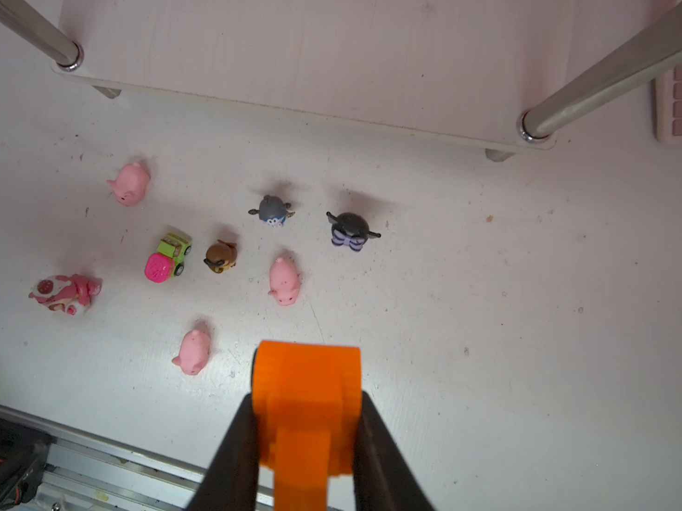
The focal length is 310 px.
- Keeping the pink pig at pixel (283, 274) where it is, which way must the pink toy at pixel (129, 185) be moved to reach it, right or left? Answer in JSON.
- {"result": "right"}
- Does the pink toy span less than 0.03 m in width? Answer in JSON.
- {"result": false}
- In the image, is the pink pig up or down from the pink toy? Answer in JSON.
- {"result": "down"}
